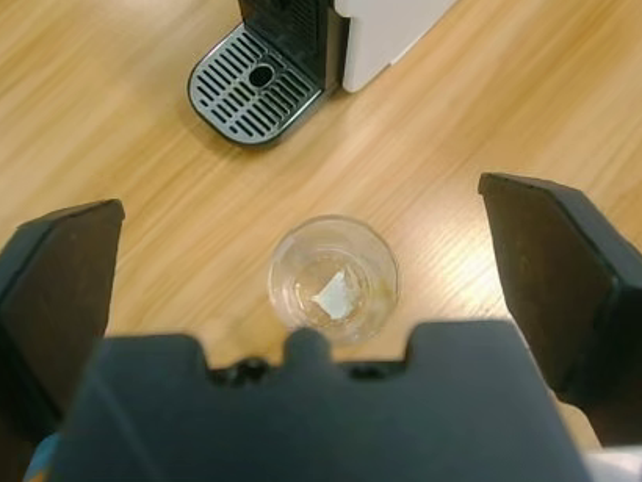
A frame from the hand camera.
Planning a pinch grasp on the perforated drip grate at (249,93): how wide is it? around 83 mm
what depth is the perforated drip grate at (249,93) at around 340 mm
